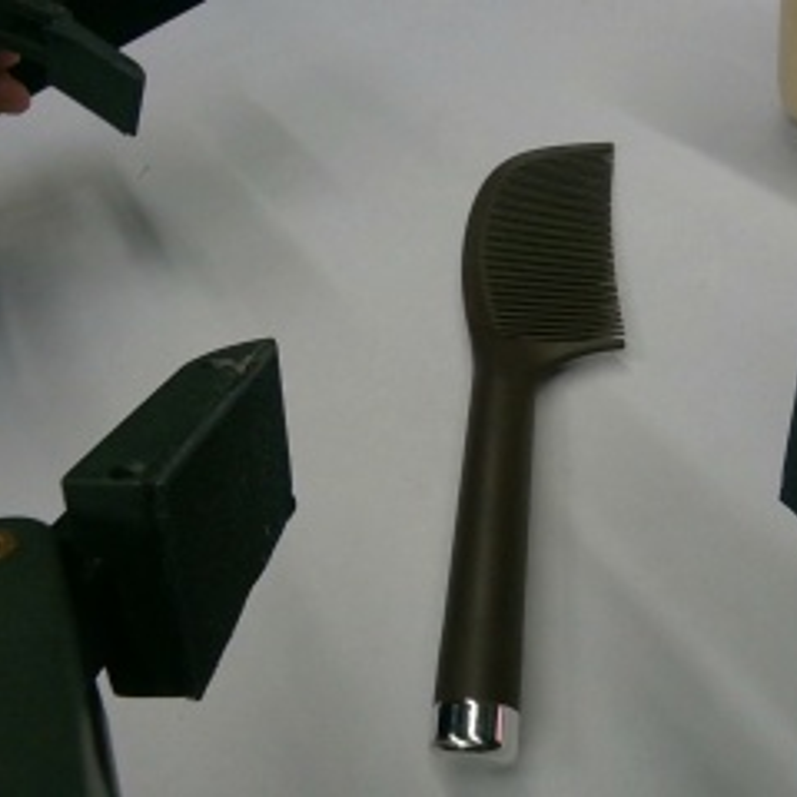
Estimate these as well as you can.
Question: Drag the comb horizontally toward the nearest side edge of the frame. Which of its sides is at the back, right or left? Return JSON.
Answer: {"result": "left"}

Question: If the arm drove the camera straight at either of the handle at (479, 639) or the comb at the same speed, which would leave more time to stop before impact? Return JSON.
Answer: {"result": "the comb"}

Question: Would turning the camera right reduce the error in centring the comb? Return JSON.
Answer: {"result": "yes"}

